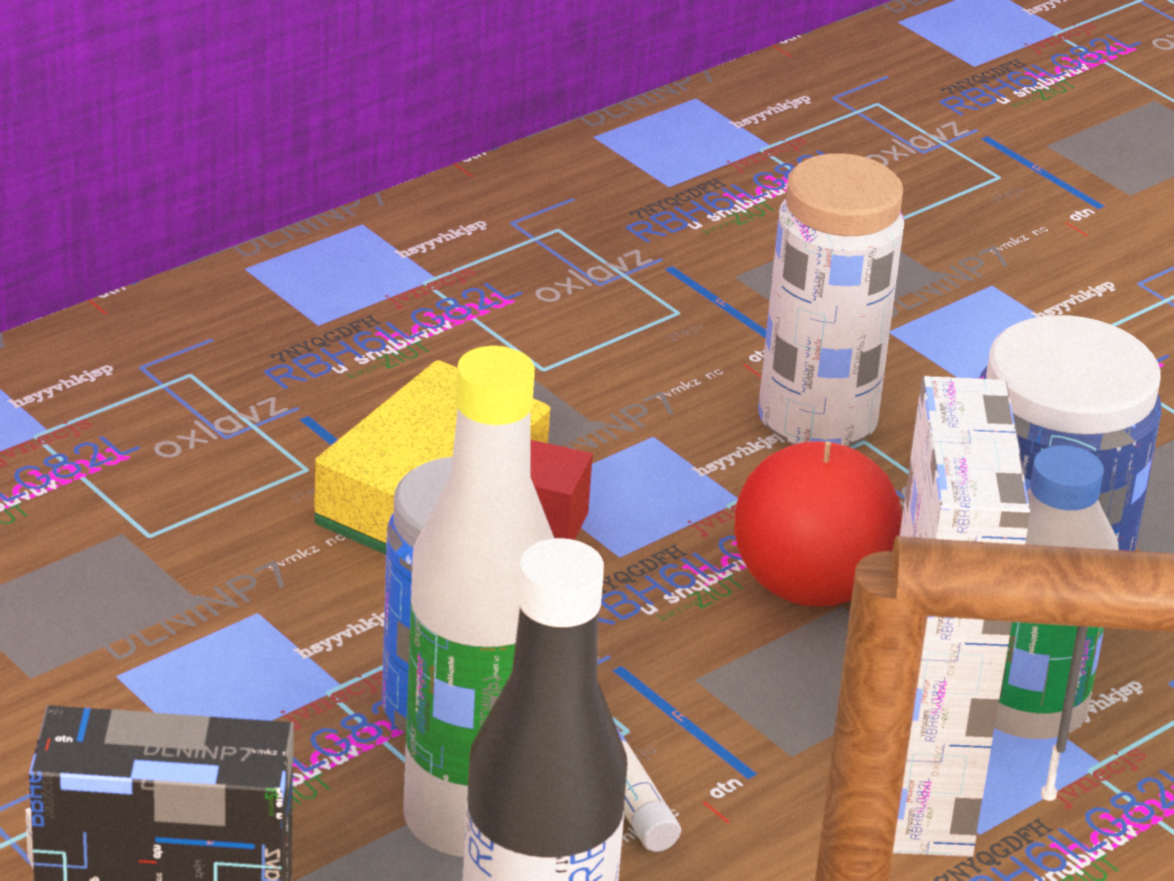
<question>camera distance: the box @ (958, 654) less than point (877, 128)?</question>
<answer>yep</answer>
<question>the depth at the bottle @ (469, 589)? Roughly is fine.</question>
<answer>1.4 metres</answer>
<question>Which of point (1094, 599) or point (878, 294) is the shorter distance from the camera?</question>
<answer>point (1094, 599)</answer>
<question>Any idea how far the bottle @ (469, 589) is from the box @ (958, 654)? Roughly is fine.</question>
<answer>0.2 metres</answer>
